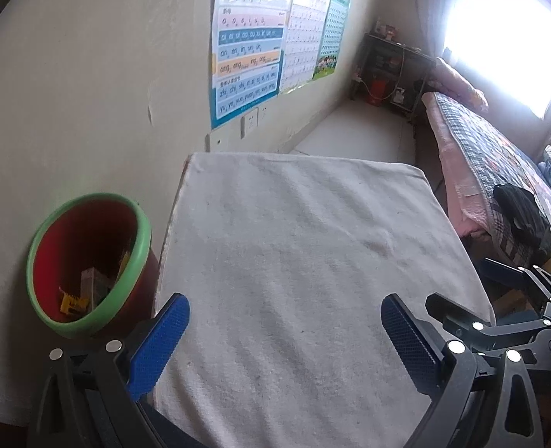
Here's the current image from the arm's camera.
The camera's distance to point 330,413 comes out to 7.7in.
In terms of distance to the camera, between point 215,172 and point 204,367 the larger belongs to point 215,172.
From the camera's viewpoint, the farther of point 322,294 and point 372,387 is point 322,294.
In this image, the depth of point 277,140 is roughly 41.9in.
The image puts point 414,365 at a depth of 2.7in.
Point 204,367 lies at a distance from point 215,172 of about 12.5in.
